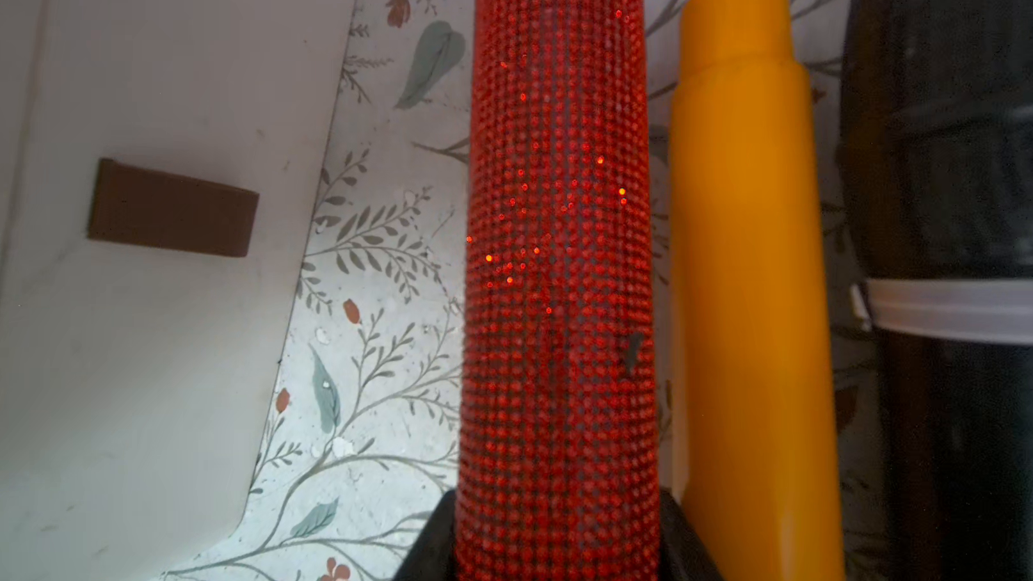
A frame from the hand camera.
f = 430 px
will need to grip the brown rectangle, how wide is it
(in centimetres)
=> 2.1 cm
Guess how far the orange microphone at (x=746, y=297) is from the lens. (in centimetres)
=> 8.7 cm
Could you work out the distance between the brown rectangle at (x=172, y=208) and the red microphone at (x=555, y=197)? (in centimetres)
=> 12.4 cm
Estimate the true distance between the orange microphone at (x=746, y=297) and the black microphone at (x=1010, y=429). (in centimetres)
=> 4.3 cm
